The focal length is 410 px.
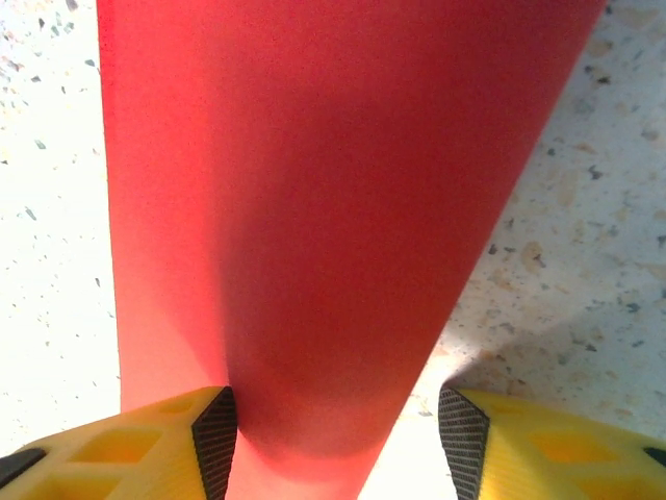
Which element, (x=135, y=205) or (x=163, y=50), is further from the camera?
(x=135, y=205)

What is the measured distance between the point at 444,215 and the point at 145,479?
6.0 cm

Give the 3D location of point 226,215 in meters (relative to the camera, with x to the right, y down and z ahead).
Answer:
(-0.023, -0.008, 0.086)

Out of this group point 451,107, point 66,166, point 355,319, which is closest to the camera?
point 451,107

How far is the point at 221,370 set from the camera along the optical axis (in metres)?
0.107

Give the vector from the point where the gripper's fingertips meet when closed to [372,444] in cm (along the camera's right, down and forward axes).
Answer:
(0.8, 1.4, 1.0)

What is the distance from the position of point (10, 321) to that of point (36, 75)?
0.108m

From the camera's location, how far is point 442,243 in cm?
7.1

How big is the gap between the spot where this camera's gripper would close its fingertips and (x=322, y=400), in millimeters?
5

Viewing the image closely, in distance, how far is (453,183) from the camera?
0.066m

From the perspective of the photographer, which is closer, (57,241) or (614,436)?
(614,436)

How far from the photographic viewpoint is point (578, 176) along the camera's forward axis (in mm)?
63

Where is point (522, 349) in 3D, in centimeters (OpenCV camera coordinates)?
(3.7, 1.9, 7.9)

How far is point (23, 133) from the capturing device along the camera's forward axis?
0.364 ft

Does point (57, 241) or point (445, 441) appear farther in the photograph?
point (57, 241)

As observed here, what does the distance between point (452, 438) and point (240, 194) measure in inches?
2.70

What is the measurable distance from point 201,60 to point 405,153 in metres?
0.042

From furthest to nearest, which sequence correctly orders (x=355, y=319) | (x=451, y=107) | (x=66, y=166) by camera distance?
(x=66, y=166), (x=355, y=319), (x=451, y=107)

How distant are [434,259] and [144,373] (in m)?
0.107

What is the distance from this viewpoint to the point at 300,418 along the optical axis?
100mm

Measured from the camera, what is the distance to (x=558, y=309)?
0.073 m

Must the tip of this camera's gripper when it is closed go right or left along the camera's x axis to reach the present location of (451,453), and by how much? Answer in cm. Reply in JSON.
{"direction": "right", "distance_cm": 2.4}

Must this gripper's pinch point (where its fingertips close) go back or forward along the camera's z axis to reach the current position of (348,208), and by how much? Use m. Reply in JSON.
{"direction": "back", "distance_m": 0.020}

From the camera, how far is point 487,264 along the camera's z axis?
7.5 centimetres

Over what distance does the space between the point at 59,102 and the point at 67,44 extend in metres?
0.015

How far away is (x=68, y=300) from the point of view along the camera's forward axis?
137 mm

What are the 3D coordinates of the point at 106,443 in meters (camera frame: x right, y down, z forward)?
(-0.039, 0.032, 0.068)
